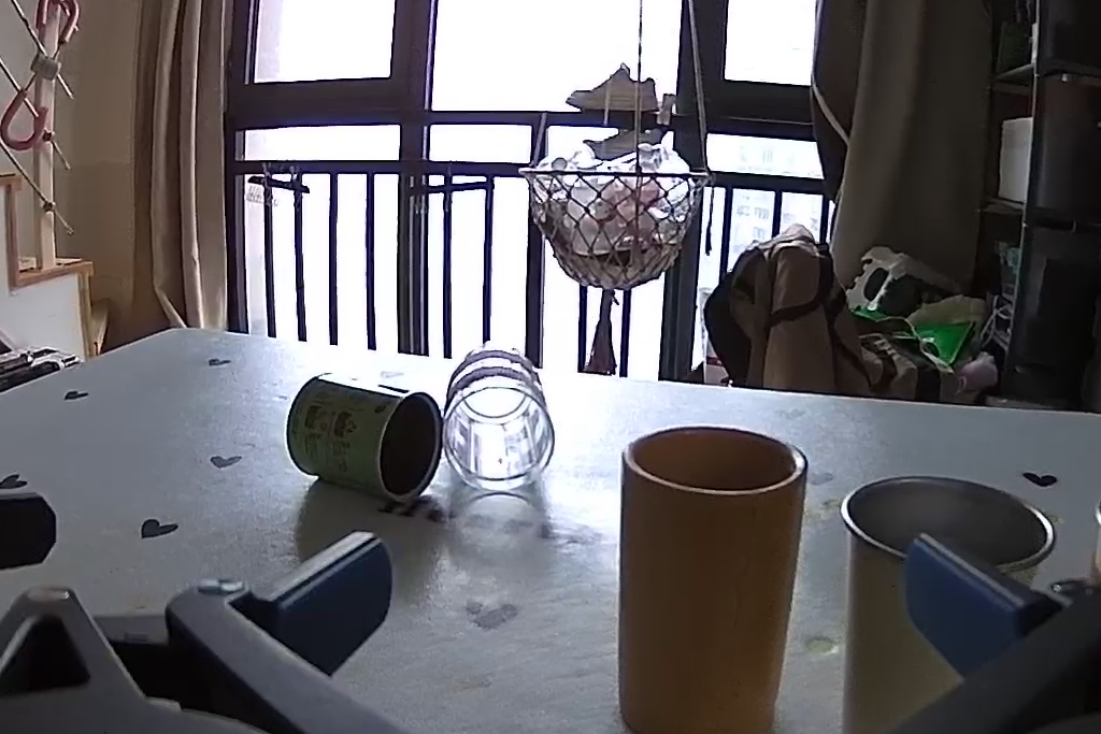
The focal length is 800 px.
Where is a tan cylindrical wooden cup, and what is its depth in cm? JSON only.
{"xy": [709, 603], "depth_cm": 28.1}
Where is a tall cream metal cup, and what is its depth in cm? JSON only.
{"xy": [878, 623], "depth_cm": 27.6}
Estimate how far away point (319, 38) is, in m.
2.381
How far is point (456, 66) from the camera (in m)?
2.318
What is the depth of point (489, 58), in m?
2.297
